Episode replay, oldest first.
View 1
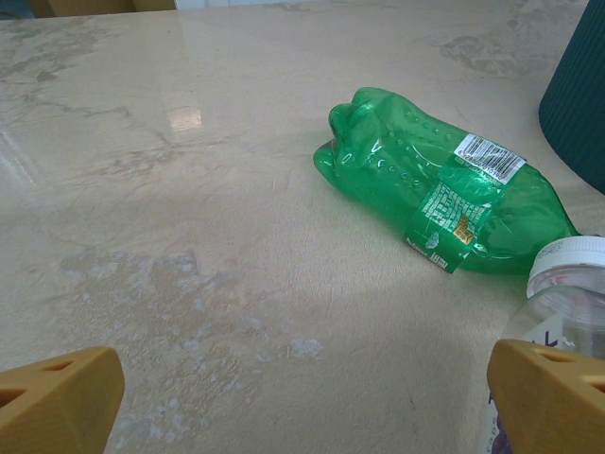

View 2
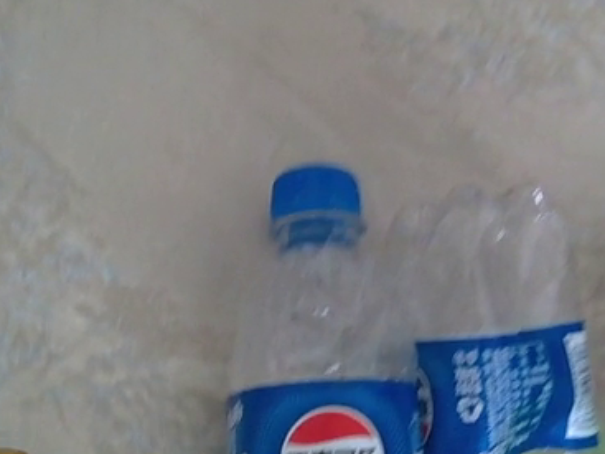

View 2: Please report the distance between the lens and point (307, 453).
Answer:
16.4 cm
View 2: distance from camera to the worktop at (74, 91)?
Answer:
23.4 cm
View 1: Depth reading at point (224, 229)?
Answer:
21.0 cm
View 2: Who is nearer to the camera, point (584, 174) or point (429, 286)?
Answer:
point (429, 286)
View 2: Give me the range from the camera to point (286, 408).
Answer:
16.9 cm
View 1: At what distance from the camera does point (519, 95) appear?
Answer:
30.0 cm
